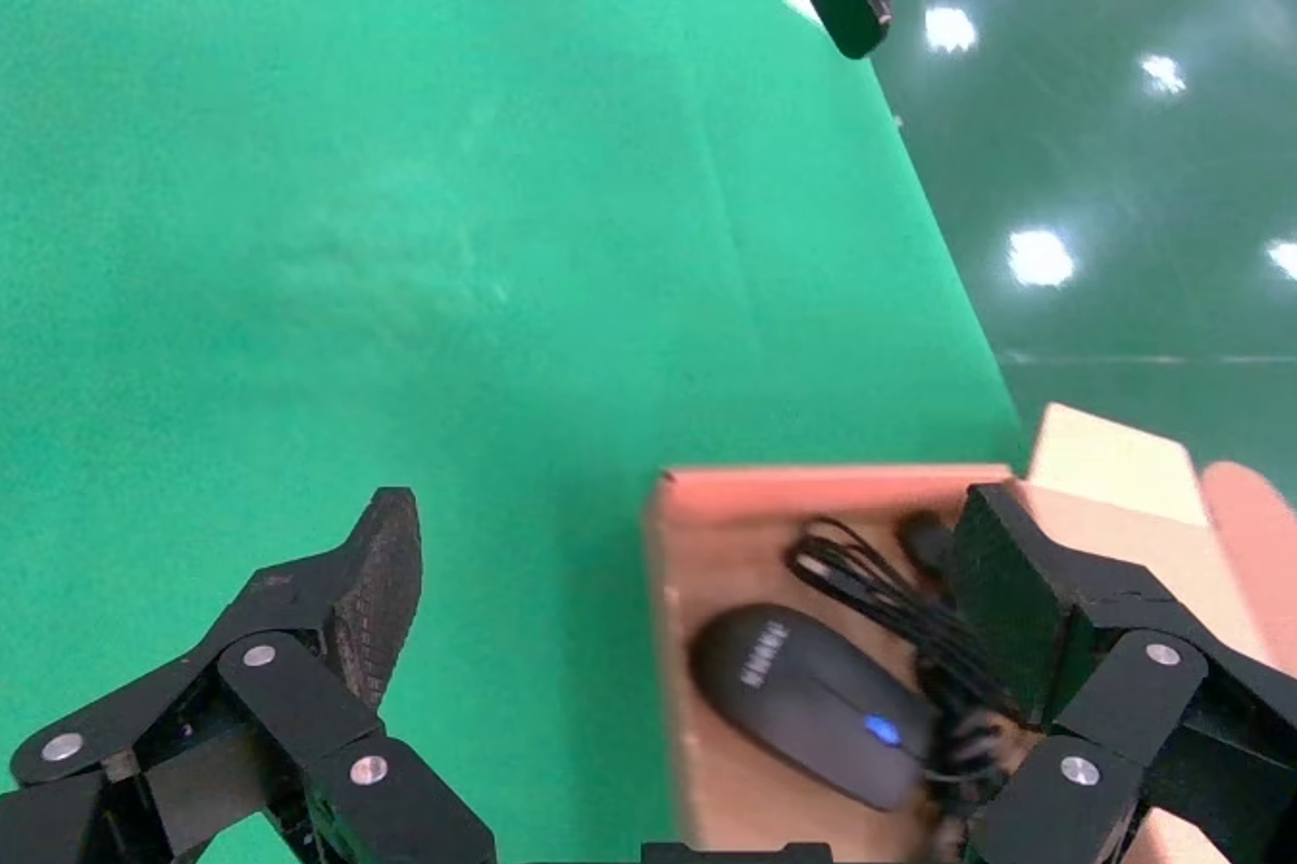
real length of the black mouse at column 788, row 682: 11.1 cm
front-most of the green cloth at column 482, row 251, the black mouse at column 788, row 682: The black mouse
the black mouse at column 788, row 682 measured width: 5.7 cm
